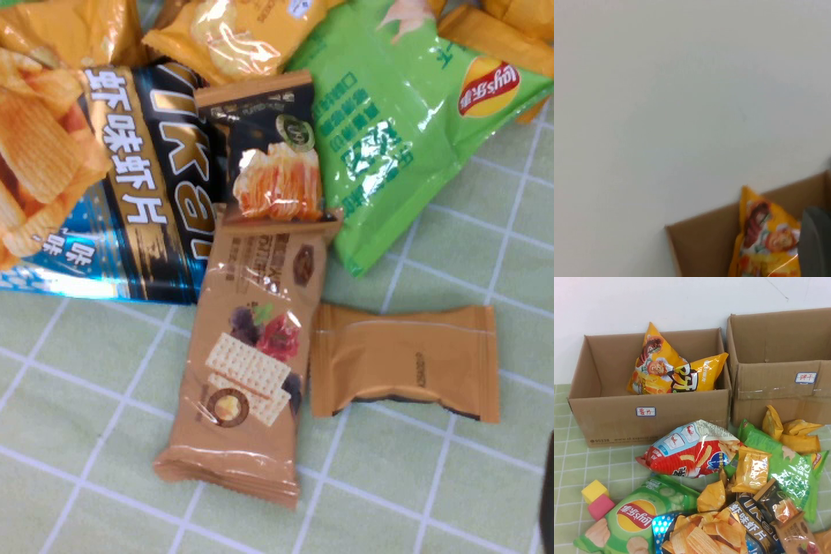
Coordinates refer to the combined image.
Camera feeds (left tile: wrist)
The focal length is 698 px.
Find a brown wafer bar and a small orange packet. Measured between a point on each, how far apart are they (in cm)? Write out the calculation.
Brown wafer bar: at (250, 367), depth ≈ 30.0 cm
Small orange packet: at (403, 360), depth ≈ 30.4 cm
Gap in the image plane ≈ 6.6 cm
Depth gap = 30.4 - 30.0 = 0.4 cm
Total distance = √(gap in the image plane² + depth gap²) = √(6.6² + 0.4²) = 6.6 cm
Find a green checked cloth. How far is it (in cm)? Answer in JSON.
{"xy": [90, 461], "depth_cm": 29.4}
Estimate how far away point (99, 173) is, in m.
0.316
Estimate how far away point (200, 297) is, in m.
0.310
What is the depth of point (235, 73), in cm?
33.5
